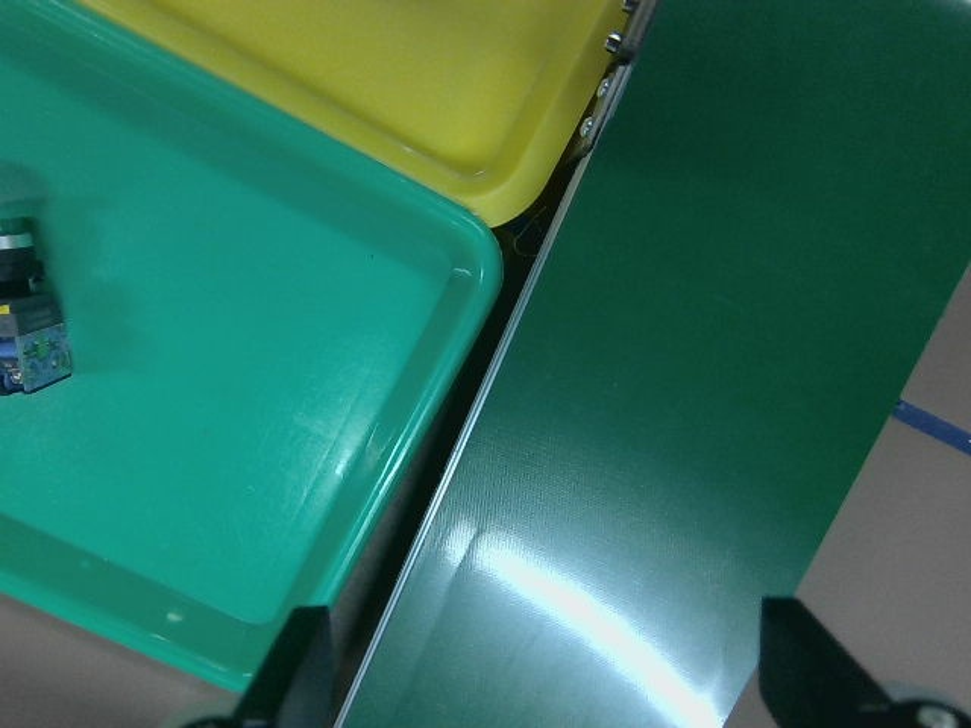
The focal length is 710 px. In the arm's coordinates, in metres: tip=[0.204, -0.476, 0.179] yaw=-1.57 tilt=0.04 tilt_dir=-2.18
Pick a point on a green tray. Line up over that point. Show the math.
Green tray: at (278, 302)
Spot straight below the gripper: (510, 472)
Offset right in the picture ≈ -0.102 m
Offset up in the picture ≈ 0.066 m
Picture right, in the arm's axes = (cos(yaw), sin(yaw)) = (cos(-1.57), sin(-1.57)) = (0.001, -1.000)
Picture up, in the arm's axes = (-sin(yaw), cos(yaw)) = (1.000, 0.001)
Move = offset right × picture right + offset up × picture up = -0.102 × (0.001, -1.000) + 0.066 × (1.000, 0.001) = (0.066, 0.102) m
Target = tip + move = (0.204, -0.476) + (0.066, 0.102) = (0.270, -0.374) m
Distance to move = √(0.066² + 0.102²) = 0.121 m
Lined up to begin with (within 0.02 m)? 0.121 ≥ 0.02, so no
